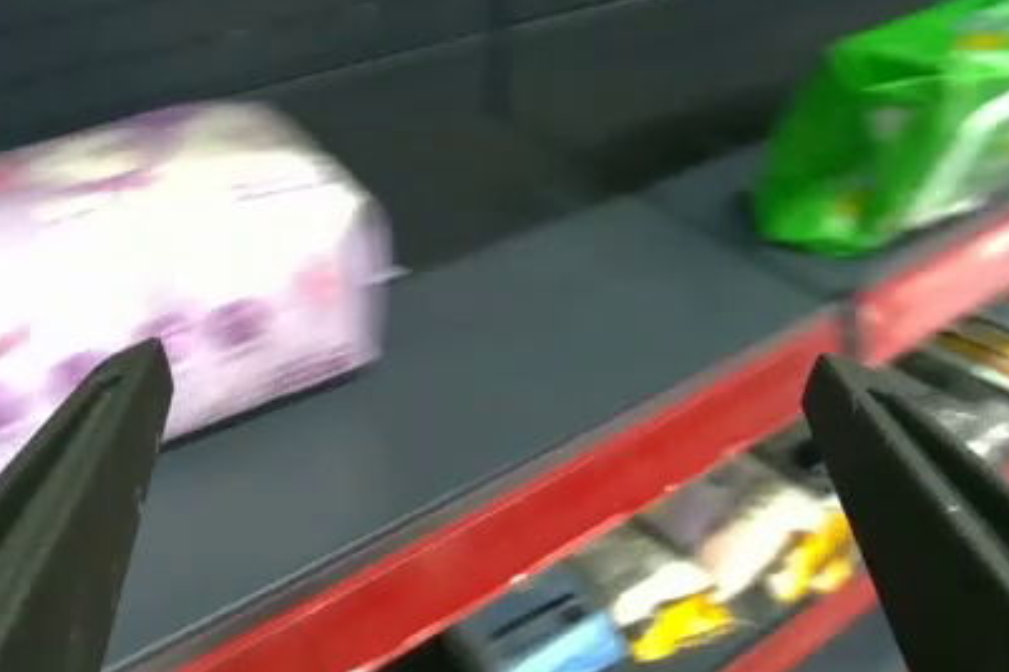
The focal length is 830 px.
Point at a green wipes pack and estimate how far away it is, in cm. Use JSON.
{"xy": [949, 89], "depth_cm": 36.9}
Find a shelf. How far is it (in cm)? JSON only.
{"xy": [459, 466], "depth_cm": 34.4}
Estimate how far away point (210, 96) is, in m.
0.51
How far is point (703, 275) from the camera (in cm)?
44.2
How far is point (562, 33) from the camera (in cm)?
62.1
